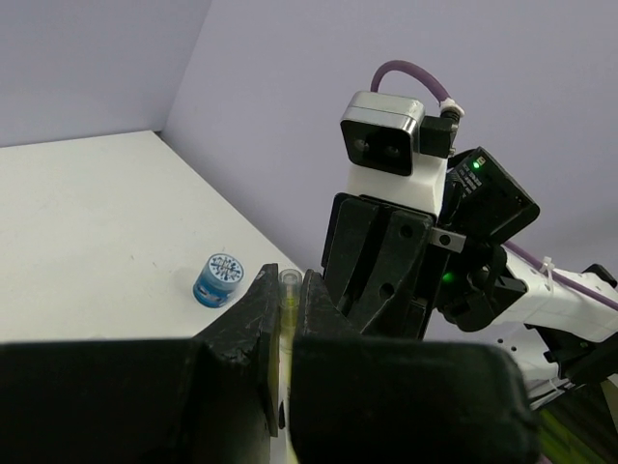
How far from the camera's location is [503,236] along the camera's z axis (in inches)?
11.07

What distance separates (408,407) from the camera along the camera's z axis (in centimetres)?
3.1

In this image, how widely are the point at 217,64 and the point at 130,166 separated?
11.40 inches

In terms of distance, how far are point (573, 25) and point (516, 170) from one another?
21.5 cm

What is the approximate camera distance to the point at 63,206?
0.63 m

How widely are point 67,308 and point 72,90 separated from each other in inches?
16.20

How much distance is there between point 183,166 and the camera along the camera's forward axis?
0.88 meters

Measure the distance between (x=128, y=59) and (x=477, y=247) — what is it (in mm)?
733

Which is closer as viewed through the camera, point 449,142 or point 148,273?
point 449,142

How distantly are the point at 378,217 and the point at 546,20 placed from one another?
54.6cm

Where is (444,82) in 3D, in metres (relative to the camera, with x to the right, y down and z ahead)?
(0.229, -0.259, 0.638)

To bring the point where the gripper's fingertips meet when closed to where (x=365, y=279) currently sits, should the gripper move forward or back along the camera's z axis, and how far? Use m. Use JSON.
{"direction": "forward", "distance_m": 0.064}

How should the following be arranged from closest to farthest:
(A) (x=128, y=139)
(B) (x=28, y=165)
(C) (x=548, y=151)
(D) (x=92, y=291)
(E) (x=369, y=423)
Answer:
(E) (x=369, y=423), (D) (x=92, y=291), (C) (x=548, y=151), (B) (x=28, y=165), (A) (x=128, y=139)

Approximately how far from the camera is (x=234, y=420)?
0.06 metres

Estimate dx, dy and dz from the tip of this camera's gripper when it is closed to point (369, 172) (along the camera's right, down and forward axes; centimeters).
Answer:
(4.2, -5.5, 8.0)

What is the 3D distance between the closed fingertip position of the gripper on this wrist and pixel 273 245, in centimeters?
71.2

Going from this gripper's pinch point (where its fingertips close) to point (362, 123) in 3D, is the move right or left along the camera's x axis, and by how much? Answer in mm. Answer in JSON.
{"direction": "right", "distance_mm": 34}

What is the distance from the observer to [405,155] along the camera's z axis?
0.20 m

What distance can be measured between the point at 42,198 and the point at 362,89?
0.58m

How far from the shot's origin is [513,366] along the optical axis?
33 millimetres

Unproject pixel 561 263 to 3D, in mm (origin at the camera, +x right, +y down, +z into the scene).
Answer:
(434, 48, 645)

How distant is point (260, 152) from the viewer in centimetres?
84.5

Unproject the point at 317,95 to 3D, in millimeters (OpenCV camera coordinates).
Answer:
(16, -276, 745)

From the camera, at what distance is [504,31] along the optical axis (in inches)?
22.67

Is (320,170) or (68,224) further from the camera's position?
(320,170)

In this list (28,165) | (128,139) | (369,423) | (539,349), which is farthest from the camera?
(128,139)

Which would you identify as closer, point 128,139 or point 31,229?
point 31,229
